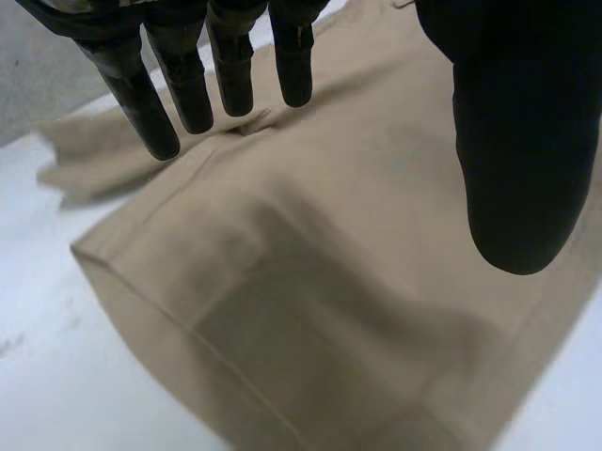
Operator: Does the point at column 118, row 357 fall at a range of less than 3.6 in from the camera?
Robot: No.
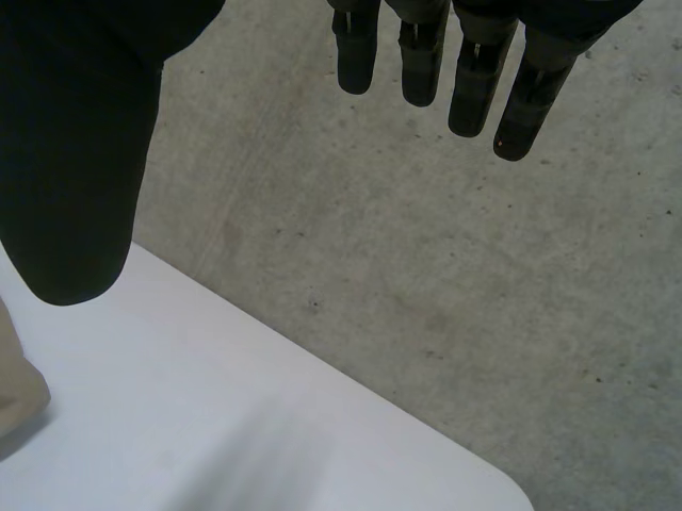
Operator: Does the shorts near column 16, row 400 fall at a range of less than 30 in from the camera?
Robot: Yes.
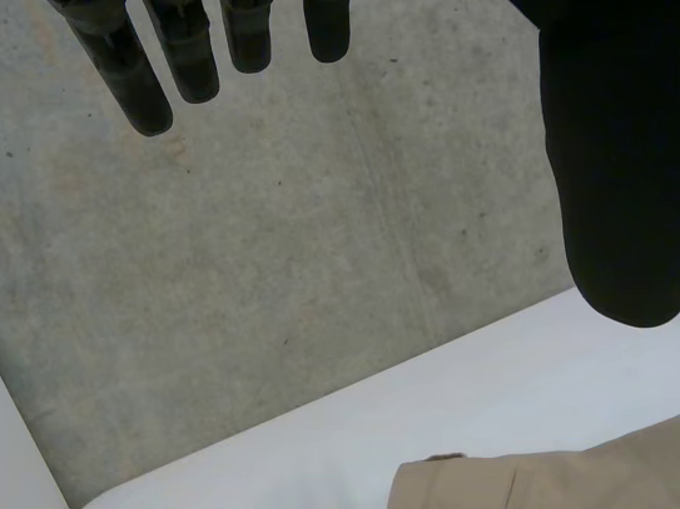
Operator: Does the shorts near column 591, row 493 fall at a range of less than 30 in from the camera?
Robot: Yes.
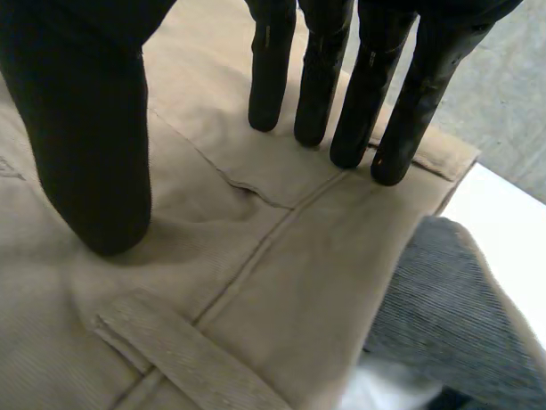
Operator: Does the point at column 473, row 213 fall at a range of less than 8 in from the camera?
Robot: No.
